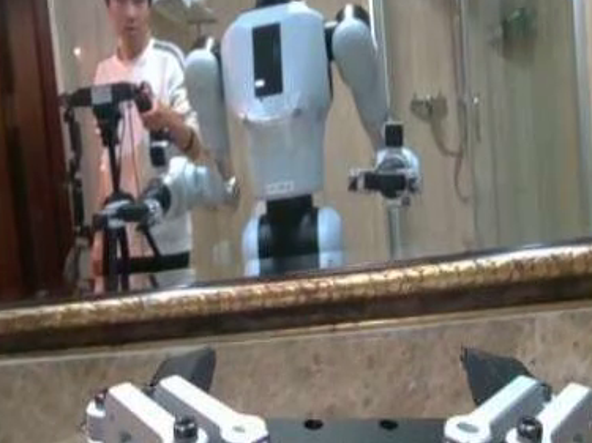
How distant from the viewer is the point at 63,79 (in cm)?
214.8

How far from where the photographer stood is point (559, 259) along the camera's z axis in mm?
510

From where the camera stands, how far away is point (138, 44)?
6.192 feet

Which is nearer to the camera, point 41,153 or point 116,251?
point 116,251

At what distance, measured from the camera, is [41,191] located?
212.9 cm

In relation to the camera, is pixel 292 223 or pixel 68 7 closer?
pixel 292 223

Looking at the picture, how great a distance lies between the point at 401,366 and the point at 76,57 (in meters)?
2.02

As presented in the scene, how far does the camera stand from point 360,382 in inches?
22.05

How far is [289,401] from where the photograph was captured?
58.1 centimetres

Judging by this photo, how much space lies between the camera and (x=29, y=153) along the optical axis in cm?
211.8

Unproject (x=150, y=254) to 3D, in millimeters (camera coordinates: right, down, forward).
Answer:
(-512, 88, 1823)

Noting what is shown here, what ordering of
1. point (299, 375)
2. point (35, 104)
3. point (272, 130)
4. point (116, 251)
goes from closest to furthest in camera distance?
point (299, 375)
point (272, 130)
point (116, 251)
point (35, 104)

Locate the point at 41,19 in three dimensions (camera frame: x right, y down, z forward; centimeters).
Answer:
(-103.5, -61.8, 207.7)

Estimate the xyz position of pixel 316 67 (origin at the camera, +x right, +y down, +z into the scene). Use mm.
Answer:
(53, -290, 1263)

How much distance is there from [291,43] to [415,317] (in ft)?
2.73

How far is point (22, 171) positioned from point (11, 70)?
0.31 metres

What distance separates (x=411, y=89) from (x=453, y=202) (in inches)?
20.86

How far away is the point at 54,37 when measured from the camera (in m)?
2.13

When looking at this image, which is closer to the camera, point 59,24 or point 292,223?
point 292,223

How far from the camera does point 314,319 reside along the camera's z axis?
0.57 metres

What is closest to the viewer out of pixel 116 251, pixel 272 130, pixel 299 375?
pixel 299 375

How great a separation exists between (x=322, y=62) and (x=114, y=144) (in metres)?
0.86

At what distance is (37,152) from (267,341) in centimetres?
187.6
